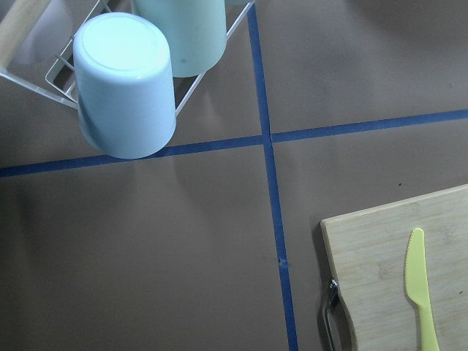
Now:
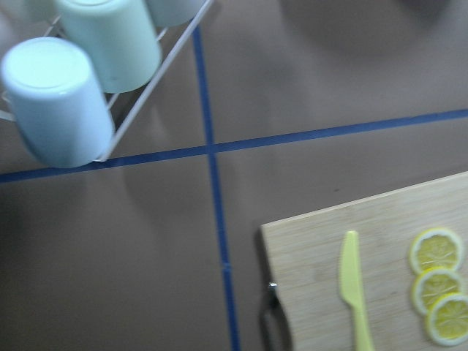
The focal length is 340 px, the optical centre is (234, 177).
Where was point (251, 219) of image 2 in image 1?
[310, 214]
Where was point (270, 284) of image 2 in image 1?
[332, 282]
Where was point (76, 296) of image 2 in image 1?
[125, 293]
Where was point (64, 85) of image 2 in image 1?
[144, 66]
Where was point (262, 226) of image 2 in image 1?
[324, 221]
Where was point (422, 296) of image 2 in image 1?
out of view
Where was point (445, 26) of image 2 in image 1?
out of view
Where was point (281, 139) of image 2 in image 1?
[342, 128]
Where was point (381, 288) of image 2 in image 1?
[448, 287]
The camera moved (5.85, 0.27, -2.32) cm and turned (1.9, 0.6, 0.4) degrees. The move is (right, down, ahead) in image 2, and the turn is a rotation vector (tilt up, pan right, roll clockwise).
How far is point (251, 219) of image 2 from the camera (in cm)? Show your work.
Match in image 1: (310, 214)
Lens distortion: small
Without the rotation = (310, 214) rotated by (-1.9, -0.6, -0.4) degrees = (307, 225)
Shift in x = 307 - 251 = 56 px
Pixels from centre = 307 - 234 = 73 px
Depth = (focal length · move right - pixels from centre · move ahead) / shift = (340 · 5.85 - 73 · (-2.32)) / 56 = (1989 - (-169.36)) / 56 = 2158.36 / 56 = 38.5 cm
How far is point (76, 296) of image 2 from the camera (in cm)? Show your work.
Match in image 1: (125, 293)
Lens distortion: small
Without the rotation = (125, 293) rotated by (-1.9, -0.6, -0.4) degrees = (121, 307)
Shift in x = 121 - 76 = 45 px
Pixels from centre = 121 - 234 = -113 px
Depth = (focal length · move right - pixels from centre · move ahead) / shift = (340 · 5.85 - (-113) · (-2.32)) / 45 = (1989 - 262.16) / 45 = 1726.84 / 45 = 38.4 cm
